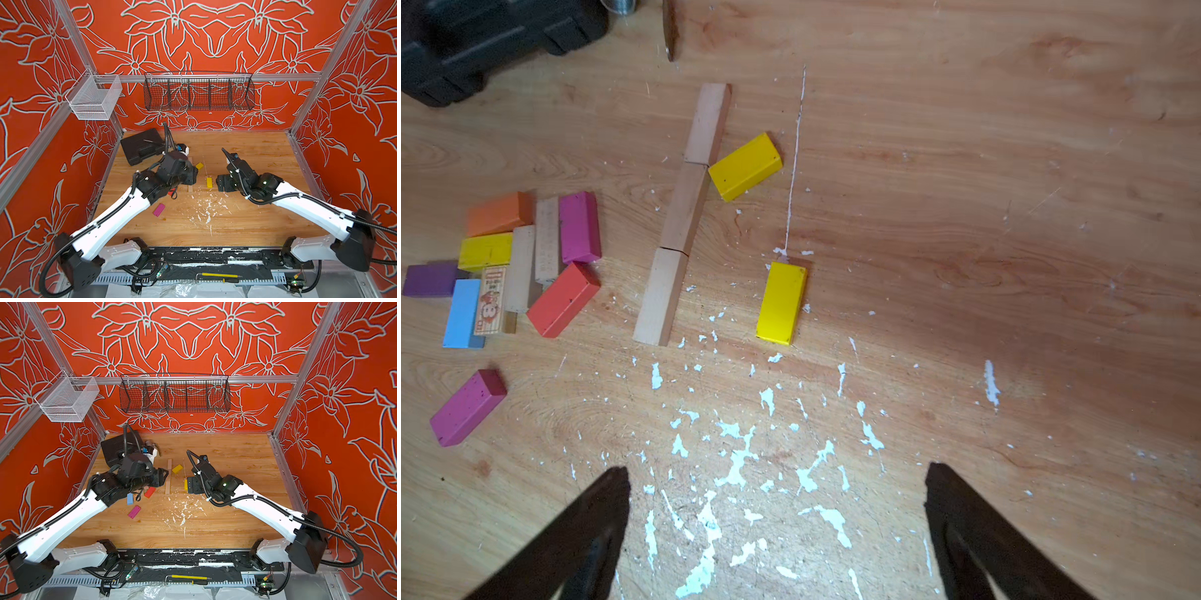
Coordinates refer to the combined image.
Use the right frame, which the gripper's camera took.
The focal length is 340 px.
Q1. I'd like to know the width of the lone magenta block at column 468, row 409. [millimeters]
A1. I'd put it at 32 mm.

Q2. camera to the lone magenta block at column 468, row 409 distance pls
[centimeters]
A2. The camera is 29.2 cm from the lone magenta block at column 468, row 409.

